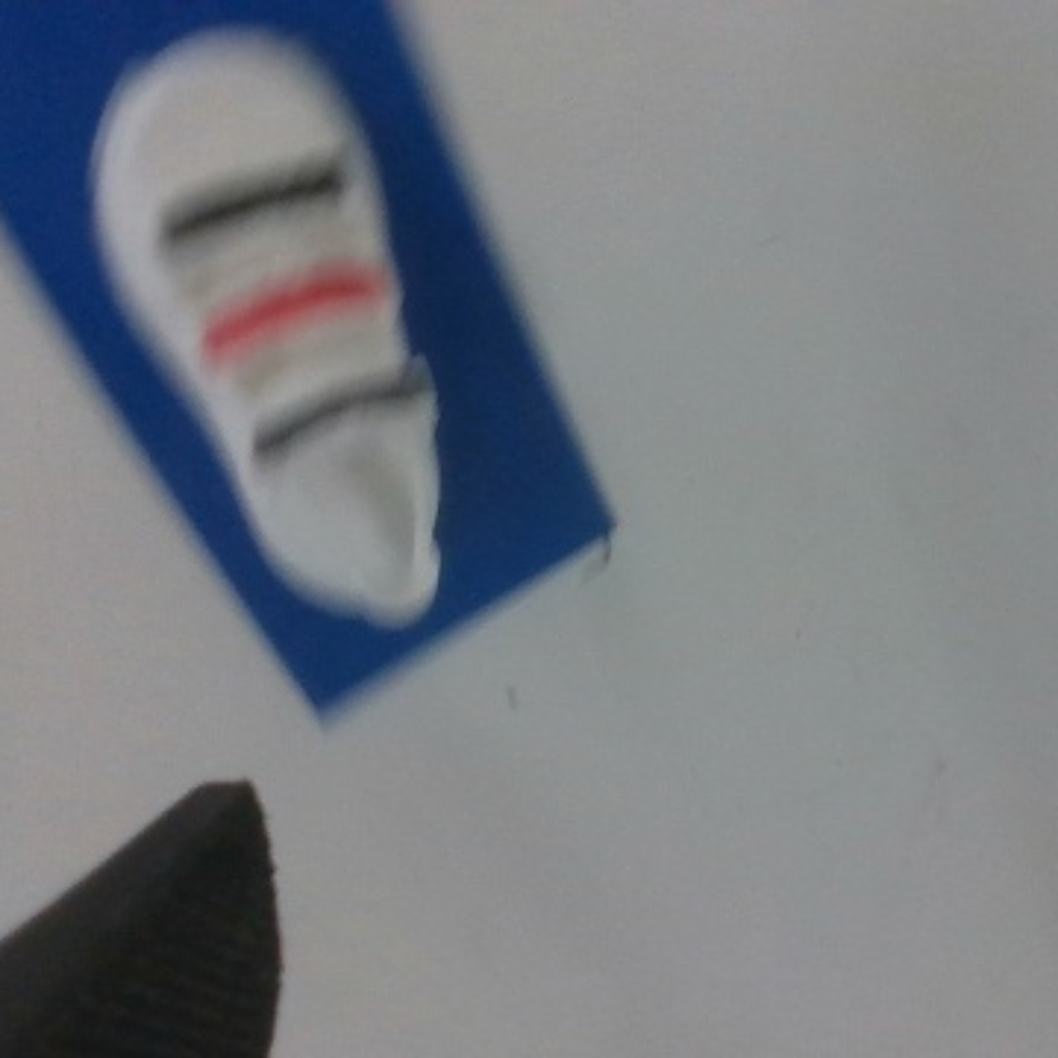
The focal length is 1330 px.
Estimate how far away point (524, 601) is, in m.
0.391
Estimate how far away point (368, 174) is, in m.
0.313
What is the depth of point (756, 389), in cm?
40.7
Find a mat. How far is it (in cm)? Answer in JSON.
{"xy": [483, 412], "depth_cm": 35.8}
